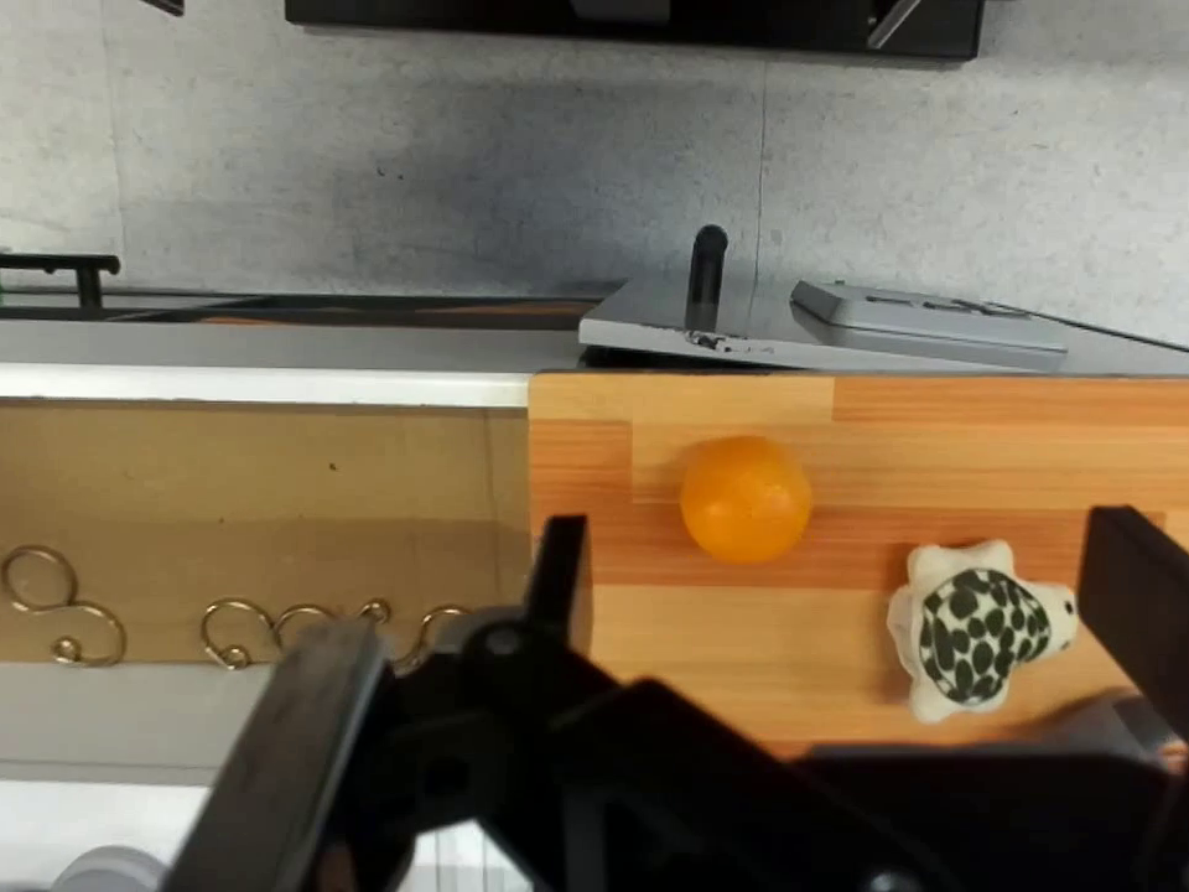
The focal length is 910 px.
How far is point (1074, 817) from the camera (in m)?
0.089
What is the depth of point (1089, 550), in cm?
16.1
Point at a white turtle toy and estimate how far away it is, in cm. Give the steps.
Position in the image: (976, 631)
Edge pixels: (965, 546), (1002, 704)
Apparent size = √((1002 − 965)² + (704 − 546)²) = 162 px
Physical size ≈ 5.3 cm
Depth = focal length × physical size / apparent size = 910 × 5.3 / 162 = 29.8 cm
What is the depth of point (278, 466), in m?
0.408
